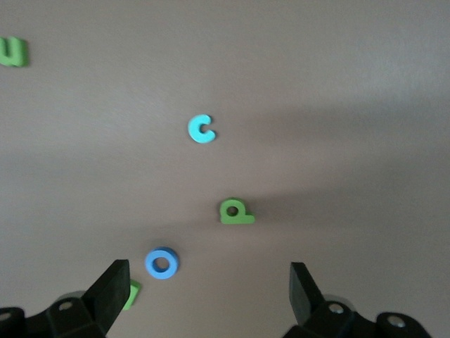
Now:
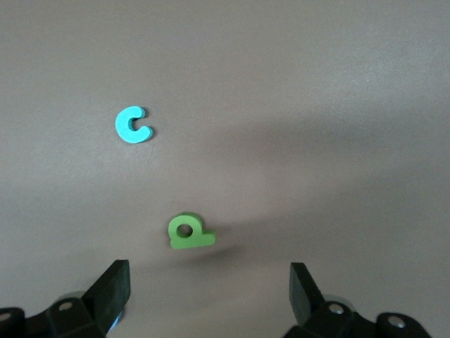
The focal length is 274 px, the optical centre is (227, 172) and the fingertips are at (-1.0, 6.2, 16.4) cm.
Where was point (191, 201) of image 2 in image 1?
[240, 189]
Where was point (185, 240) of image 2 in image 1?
[232, 218]
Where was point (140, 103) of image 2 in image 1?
[208, 112]
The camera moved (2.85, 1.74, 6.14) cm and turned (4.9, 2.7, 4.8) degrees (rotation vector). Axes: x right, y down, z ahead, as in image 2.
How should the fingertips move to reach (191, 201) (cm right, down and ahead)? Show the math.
Same point in image 1: (240, 189)
Lens distortion: small
Without the rotation = (240, 189) rotated by (-4.9, -2.7, -4.8) degrees = (230, 212)
Disparity in x = 230 - 191 = 39 px
Pixels from centre = 230 - 227 = 3 px
Depth = (focal length × move right - pixels from centre × move ahead) / disparity = (274 × 2.85 - 3 × 6.14) / 39 = (780.9 - 18.42) / 39 = 762.48 / 39 = 19.6 cm
Right of the camera = (x - centre x) × depth / focal length = (191 - 227) × 19.6 / 274 = -2.6 cm
Down from the camera = (y - centre y) × depth / focal length = (201 - 172) × 19.6 / 274 = 2.1 cm
From the fingertips = (right, down, depth) - fingertips = (-2.6, 2.1, 19.6) - (-1.0, 6.2, 16.4) = (-1.6, -4.1, 3.2) cm
Between the fingers? no
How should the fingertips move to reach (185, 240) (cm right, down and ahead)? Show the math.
Same point in image 1: (232, 218)
Lens distortion: small
Without the rotation = (232, 218) rotated by (-4.9, -2.7, -4.8) degrees = (224, 242)
Disparity in x = 224 - 185 = 39 px
Pixels from centre = 224 - 227 = -3 px
Depth = (focal length × move right - pixels from centre × move ahead) / disparity = (274 × 2.85 - (-3) × 6.14) / 39 = (780.9 - (-18.42)) / 39 = 799.32 / 39 = 20.5 cm
Right of the camera = (x - centre x) × depth / focal length = (185 - 227) × 20.5 / 274 = -3.1 cm
Down from the camera = (y - centre y) × depth / focal length = (240 - 172) × 20.5 / 274 = 5.1 cm
From the fingertips = (right, down, depth) - fingertips = (-3.1, 5.1, 20.5) - (-1.0, 6.2, 16.4) = (-2.1, -1.1, 4.1) cm
Between the fingers? no
